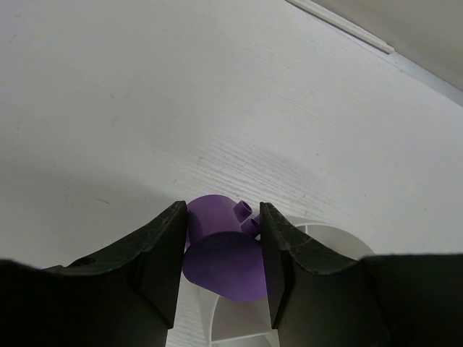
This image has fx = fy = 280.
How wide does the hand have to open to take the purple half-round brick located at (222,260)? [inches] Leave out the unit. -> 1.3
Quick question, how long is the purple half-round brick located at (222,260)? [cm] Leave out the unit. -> 5.4
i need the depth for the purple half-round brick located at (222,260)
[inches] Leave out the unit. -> 5.3
